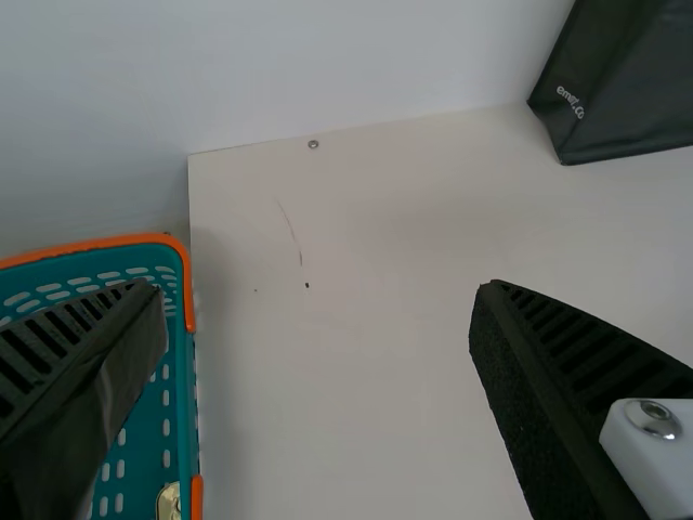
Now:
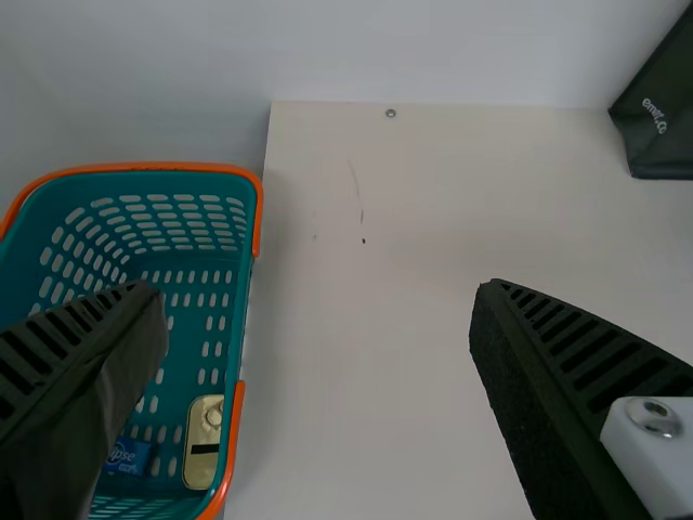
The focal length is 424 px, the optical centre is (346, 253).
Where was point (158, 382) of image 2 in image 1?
[120, 476]
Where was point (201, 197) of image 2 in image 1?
[128, 271]
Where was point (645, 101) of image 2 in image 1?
[559, 88]
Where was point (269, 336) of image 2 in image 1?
[223, 410]
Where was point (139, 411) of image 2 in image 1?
[103, 513]
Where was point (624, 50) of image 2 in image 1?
[528, 44]
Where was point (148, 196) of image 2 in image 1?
[69, 282]
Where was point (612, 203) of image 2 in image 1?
[548, 194]
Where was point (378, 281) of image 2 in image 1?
[329, 325]
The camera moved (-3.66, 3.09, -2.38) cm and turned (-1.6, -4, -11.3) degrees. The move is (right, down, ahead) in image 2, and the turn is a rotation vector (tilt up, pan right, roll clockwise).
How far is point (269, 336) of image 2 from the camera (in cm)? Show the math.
Match in image 1: (223, 410)
Lens distortion: small
Without the rotation = (223, 410) rotated by (1.6, 4, 11.3) degrees = (229, 370)
Shift in x = 229 - 269 = -40 px
Pixels from centre = 229 - 346 = -117 px
Depth = (focal length · move right - pixels from centre · move ahead) / shift = (424 · (-3.66) - (-117) · (-2.38)) / (-40) = (-1551.84 - 278.46) / (-40) = -1830.3 / (-40) = 45.8 cm
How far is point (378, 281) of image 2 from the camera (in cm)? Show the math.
Match in image 1: (329, 325)
Lens distortion: small
Without the rotation = (329, 325) rotated by (1.6, 4, 11.3) degrees = (346, 311)
Shift in x = 346 - 378 = -32 px
Pixels from centre = 346 - 346 = 0 px
Depth = (focal length · move right - pixels from centre · move ahead) / shift = (424 · (-3.66) - 0 · (-2.38)) / (-32) = (-1551.84 - 0) / (-32) = -1551.84 / (-32) = 48.5 cm
